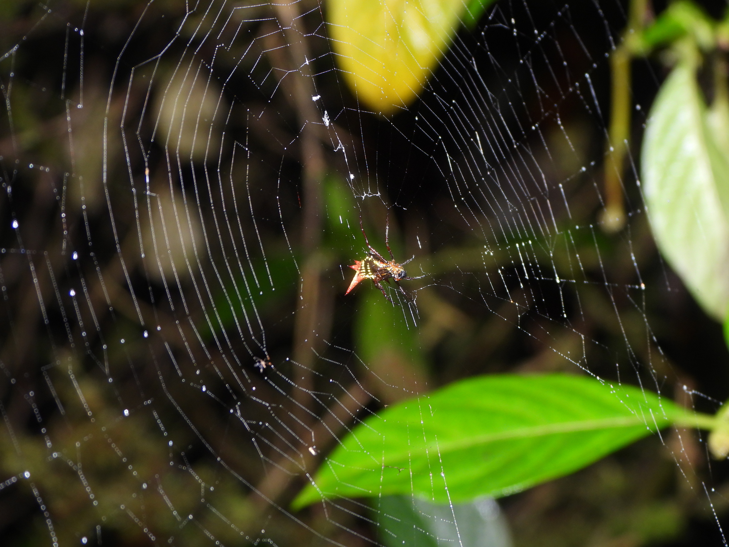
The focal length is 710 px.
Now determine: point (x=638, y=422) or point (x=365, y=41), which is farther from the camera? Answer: Point (x=365, y=41).
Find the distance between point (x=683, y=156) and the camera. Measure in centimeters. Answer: 16.1 cm.
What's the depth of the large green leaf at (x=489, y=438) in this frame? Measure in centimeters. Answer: 14.4 cm.
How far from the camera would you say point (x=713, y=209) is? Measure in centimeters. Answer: 15.3 cm.
